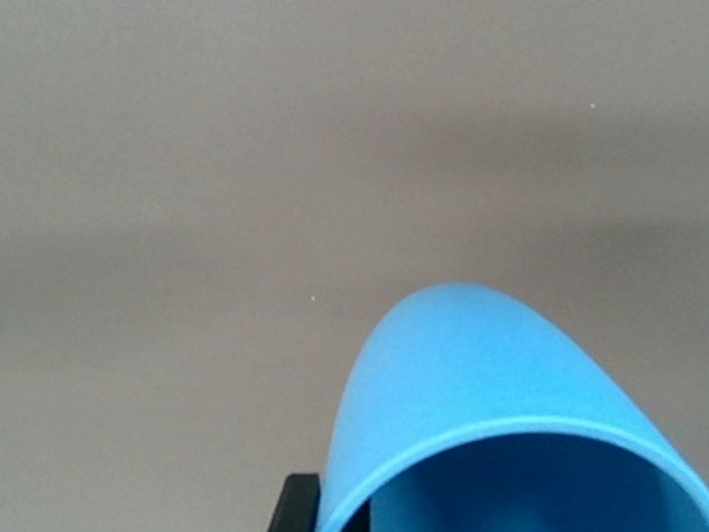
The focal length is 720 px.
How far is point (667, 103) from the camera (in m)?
0.410
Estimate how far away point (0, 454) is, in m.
0.488
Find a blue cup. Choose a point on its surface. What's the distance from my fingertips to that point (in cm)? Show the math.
Where the fingertips would meet: at (329, 519), depth ≈ 16.4 cm
Blue cup: at (469, 402), depth ≈ 12.9 cm
Forward = object depth - fingertip depth = 12.9 - 16.4 = -3.5 cm
Right of the fingertips ≈ 2.7 cm
Down from the fingertips ≈ -3.4 cm
Straight-line distance = √(forward² + right² + down²) = √((-3.5)² + 2.7² + (-3.4)²) = 5.6 cm
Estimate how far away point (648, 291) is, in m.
0.452
